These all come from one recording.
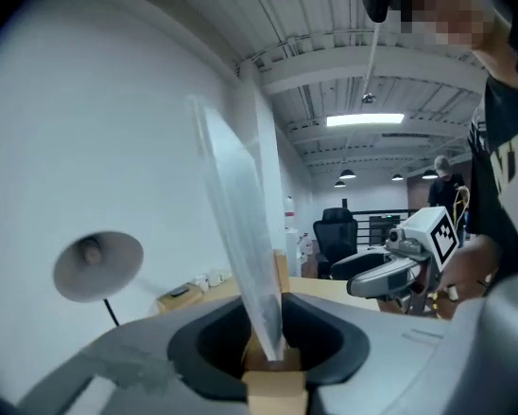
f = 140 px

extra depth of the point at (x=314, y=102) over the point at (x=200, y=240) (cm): 121.5
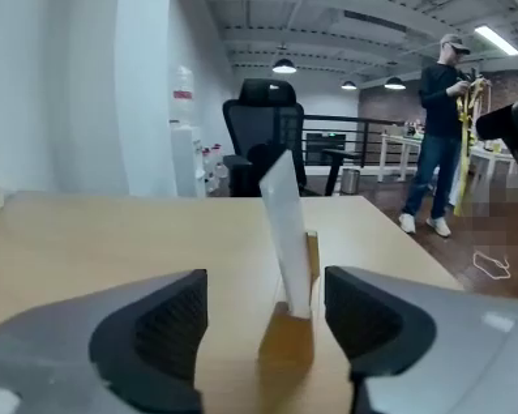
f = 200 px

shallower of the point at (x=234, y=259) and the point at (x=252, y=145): point at (x=234, y=259)
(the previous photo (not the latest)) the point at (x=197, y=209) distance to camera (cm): 88.5
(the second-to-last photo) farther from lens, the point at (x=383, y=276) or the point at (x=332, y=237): point at (x=332, y=237)
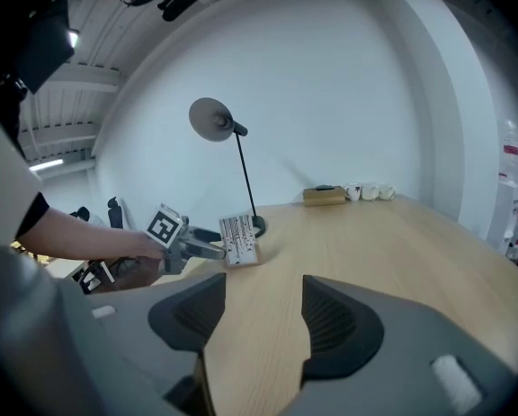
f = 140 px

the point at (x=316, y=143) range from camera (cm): 71.4
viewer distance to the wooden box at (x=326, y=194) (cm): 67.8
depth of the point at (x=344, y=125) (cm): 62.2
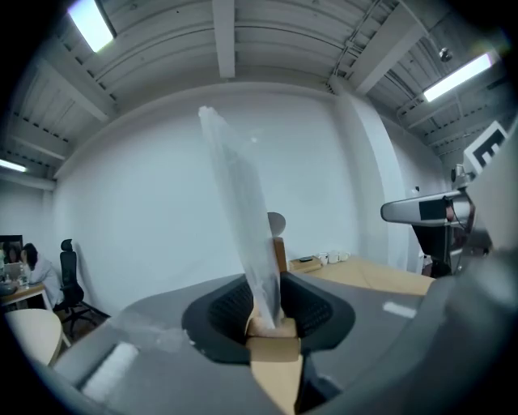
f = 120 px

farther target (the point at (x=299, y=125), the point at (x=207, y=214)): point at (x=299, y=125)
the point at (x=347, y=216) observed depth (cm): 102.6
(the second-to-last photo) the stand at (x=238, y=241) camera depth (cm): 34.9
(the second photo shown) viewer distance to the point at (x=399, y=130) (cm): 211.2
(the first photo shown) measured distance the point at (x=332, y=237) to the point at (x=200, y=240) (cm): 128.2
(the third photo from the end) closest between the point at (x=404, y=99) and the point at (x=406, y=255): point at (x=406, y=255)
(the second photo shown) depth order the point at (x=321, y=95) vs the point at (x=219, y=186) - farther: point at (x=321, y=95)
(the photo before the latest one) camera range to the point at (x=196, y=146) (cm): 99.0
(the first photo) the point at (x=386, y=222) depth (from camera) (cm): 426.7
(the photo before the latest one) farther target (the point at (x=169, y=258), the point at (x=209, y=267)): point at (x=209, y=267)
